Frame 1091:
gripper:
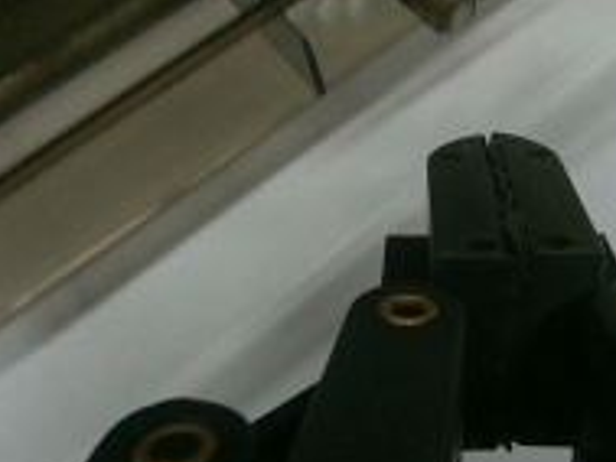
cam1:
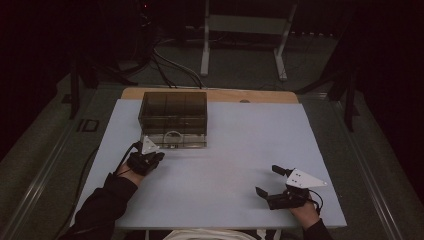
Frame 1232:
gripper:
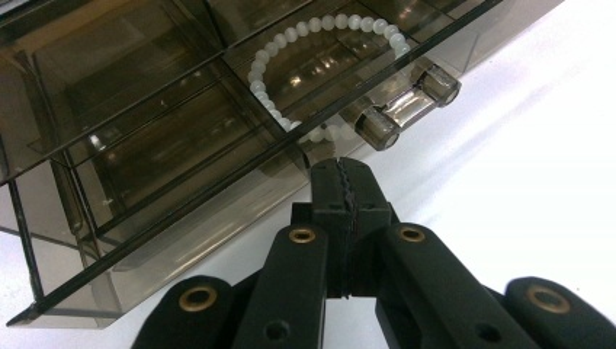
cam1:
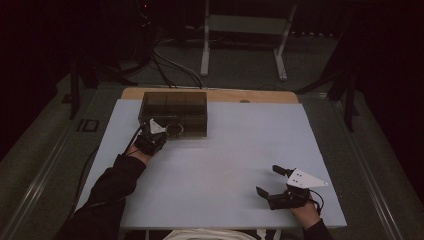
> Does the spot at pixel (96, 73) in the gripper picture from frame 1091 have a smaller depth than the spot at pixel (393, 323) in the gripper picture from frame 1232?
No.
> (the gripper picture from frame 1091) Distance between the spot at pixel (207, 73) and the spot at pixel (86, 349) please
Around 3.0 inches.
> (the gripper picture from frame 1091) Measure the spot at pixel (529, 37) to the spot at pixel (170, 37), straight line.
Around 3.6 inches.
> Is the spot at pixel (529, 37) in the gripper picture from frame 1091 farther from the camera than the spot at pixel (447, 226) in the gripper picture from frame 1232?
Yes.
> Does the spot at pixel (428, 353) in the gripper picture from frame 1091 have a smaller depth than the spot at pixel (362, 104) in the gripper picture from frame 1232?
Yes.
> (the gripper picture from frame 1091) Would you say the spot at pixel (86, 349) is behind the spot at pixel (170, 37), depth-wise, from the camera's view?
No.
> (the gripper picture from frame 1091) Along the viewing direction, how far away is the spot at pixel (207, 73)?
Around 4.2 inches.
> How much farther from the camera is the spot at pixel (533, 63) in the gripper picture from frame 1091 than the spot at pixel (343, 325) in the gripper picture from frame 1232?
1.5 inches.
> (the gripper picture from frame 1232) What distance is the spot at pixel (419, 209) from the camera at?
Around 5.3 inches.
